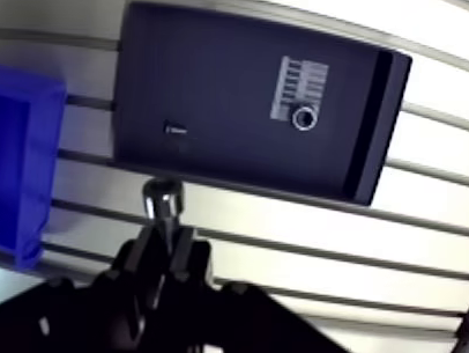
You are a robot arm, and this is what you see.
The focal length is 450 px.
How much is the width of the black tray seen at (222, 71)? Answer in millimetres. 130
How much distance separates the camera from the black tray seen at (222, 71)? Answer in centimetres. 32.7
